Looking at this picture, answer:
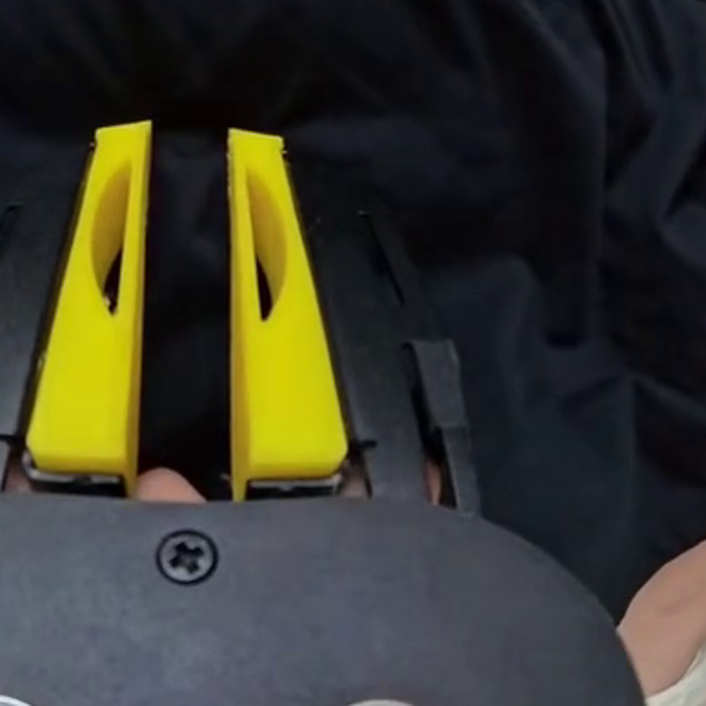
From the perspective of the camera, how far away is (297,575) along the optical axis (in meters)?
0.058

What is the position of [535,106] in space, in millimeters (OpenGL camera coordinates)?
(79, 91, -188)

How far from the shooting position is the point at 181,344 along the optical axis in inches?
6.50

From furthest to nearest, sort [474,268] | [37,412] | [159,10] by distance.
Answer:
[474,268], [159,10], [37,412]

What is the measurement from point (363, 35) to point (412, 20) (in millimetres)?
21

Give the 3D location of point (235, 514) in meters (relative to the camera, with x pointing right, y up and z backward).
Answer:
(-0.012, -0.019, -0.059)

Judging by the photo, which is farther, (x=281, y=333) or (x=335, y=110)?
(x=335, y=110)

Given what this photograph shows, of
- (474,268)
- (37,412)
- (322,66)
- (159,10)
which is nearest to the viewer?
(37,412)

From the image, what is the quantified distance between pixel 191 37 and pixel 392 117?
7.6 centimetres

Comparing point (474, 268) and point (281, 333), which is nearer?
point (281, 333)

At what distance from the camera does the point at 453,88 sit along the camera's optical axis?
6.84 inches

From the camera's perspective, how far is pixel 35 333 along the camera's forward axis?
2.73 inches

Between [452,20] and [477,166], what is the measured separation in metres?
0.056

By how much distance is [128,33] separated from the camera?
12.7 cm

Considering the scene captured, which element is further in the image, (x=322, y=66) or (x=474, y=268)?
(x=474, y=268)

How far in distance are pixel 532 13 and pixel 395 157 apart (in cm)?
8.6

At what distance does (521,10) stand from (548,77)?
29mm

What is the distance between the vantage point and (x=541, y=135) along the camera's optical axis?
0.634 ft

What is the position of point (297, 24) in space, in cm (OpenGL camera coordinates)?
(-1.4, 10.8, -14.6)

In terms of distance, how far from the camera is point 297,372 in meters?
0.081

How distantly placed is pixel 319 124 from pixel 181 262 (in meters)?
0.066

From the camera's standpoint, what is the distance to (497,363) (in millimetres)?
208

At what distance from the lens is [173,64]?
13.6 cm
